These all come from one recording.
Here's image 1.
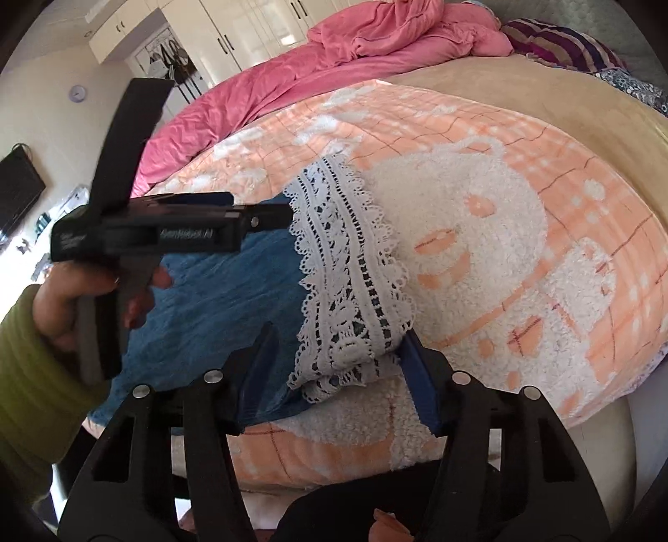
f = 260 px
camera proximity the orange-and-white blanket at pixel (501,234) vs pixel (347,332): Pixel (347,332).
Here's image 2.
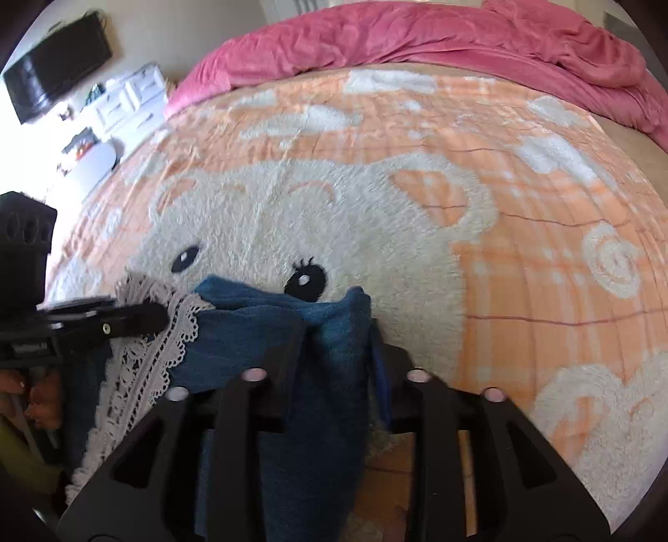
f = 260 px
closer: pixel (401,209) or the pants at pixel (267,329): The pants at pixel (267,329).
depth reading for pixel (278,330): 117 mm.
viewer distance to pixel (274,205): 201 mm.
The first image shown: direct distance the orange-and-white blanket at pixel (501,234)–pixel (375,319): 105 mm.
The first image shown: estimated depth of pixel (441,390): 68 mm.
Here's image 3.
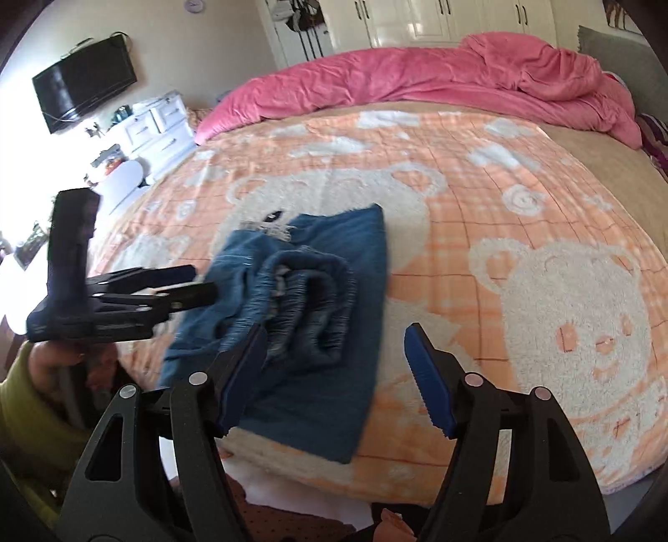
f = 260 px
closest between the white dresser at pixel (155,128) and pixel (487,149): Pixel (487,149).
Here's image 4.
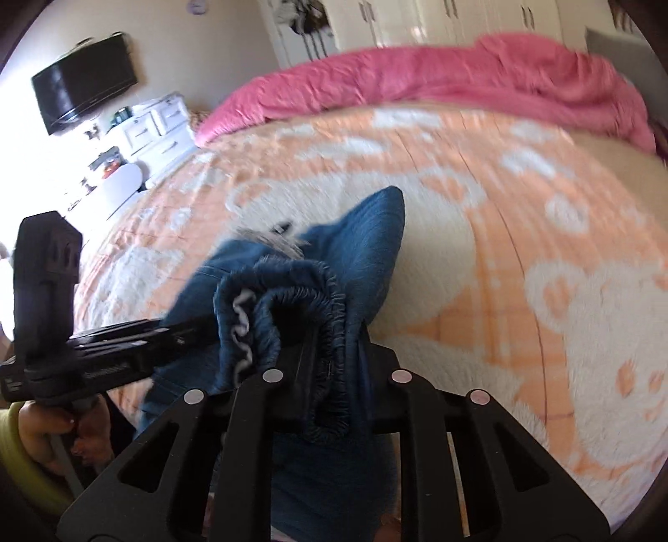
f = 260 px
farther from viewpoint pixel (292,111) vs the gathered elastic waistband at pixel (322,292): Pixel (292,111).
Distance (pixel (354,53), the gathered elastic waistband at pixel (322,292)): 885 mm.
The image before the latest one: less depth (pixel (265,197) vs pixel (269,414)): Pixel (269,414).
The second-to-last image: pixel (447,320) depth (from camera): 187 mm.
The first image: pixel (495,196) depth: 159 mm.
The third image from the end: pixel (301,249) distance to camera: 169 mm.
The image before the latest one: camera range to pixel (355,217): 256 mm.
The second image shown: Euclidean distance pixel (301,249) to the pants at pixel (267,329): 66 mm.
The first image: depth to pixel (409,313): 106 mm.
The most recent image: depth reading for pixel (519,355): 129 mm.
